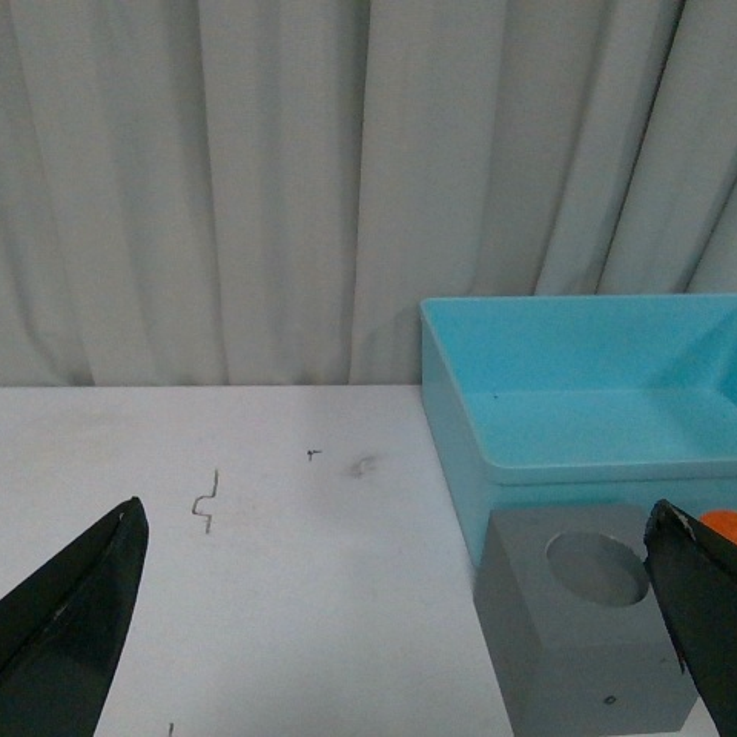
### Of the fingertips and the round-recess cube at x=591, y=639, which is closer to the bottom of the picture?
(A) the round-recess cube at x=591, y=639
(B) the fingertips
A

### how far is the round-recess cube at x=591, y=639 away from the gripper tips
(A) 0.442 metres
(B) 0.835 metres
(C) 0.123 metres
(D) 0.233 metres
D

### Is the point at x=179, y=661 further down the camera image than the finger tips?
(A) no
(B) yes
B

